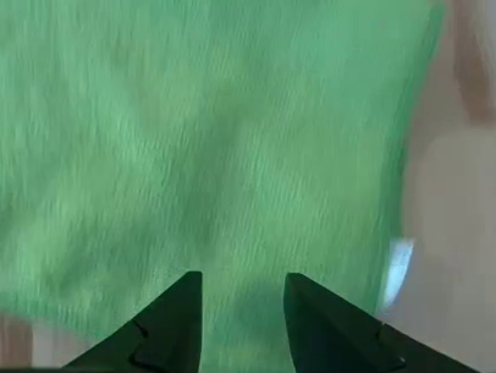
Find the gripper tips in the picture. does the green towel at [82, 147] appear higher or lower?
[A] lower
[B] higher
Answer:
B
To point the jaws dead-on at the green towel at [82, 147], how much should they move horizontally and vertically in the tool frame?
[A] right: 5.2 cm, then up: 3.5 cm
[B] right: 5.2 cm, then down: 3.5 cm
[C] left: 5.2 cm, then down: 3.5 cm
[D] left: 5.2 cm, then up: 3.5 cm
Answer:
D
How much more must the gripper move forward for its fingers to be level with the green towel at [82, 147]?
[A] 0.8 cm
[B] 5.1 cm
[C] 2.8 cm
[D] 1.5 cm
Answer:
C
